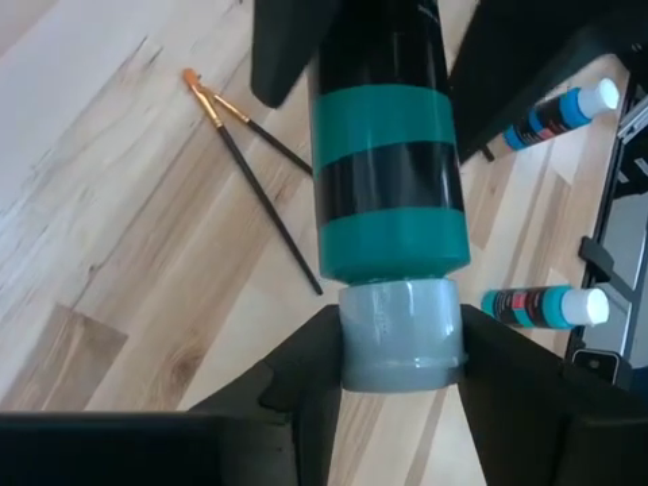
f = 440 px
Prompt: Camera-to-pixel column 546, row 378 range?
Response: Estimated at 6.4 cm.

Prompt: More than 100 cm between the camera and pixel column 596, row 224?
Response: no

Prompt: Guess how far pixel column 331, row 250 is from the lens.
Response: About 8.8 cm.

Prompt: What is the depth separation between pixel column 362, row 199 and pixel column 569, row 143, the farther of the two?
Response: 38.2 cm, approximately.

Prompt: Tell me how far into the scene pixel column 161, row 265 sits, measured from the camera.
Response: Roughly 26.8 cm.

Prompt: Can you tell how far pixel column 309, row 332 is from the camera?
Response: The camera is 8.5 cm from pixel column 309, row 332.

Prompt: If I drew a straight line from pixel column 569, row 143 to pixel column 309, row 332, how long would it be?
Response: 48.9 cm or so.

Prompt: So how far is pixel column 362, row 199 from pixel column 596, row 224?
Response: That's roughly 48.9 cm.

